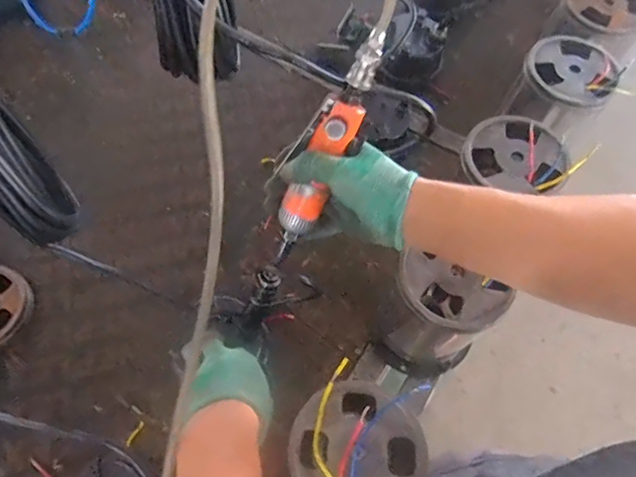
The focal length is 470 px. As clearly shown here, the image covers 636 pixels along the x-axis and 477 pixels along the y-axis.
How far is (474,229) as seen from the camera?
0.42 meters

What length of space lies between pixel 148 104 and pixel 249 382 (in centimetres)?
55.5

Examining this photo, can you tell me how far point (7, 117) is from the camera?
1.025 feet

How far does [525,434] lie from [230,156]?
115.3 cm

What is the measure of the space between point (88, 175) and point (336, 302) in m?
0.47

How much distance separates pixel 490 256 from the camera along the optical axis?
41.6cm

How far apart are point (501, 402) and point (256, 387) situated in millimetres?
1138

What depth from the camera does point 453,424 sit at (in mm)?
1367

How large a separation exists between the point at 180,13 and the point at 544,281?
0.36 meters

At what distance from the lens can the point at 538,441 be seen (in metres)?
1.33

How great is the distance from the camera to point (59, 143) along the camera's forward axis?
79.6cm

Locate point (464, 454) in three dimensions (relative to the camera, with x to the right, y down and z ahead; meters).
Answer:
(0.412, 0.605, 1.339)

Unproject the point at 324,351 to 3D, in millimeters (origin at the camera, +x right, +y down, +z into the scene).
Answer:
(9, 154, 645)

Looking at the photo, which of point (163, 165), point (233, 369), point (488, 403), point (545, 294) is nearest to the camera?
point (545, 294)

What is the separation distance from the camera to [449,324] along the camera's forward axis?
455 millimetres

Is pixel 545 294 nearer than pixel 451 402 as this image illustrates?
Yes

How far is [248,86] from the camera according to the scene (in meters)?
0.83

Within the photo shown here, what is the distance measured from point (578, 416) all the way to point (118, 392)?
1248 millimetres

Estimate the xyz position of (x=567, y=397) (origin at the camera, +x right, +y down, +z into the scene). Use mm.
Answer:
(694, 441, 1331)

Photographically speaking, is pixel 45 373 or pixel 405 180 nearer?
pixel 405 180

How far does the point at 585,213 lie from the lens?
371 mm

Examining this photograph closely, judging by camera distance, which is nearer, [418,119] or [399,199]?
[399,199]

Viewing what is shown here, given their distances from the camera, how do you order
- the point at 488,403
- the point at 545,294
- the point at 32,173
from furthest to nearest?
the point at 488,403 → the point at 545,294 → the point at 32,173
